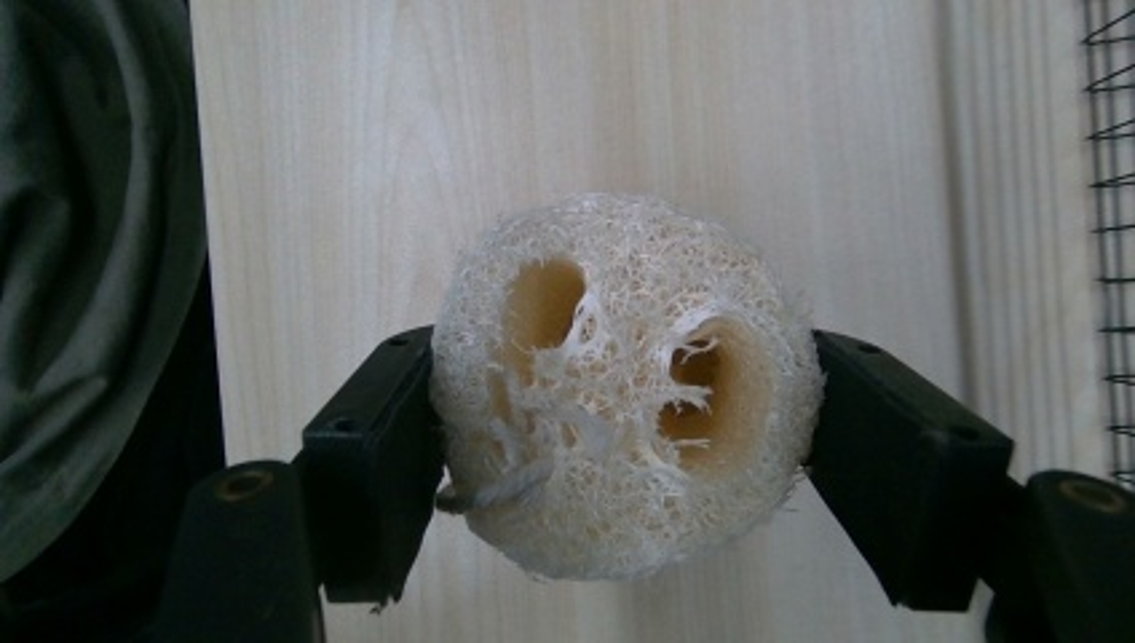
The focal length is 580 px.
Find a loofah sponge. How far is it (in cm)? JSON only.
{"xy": [627, 381], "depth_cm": 7.5}
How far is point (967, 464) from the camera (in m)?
0.06
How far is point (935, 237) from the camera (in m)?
0.17
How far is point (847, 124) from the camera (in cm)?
16.6
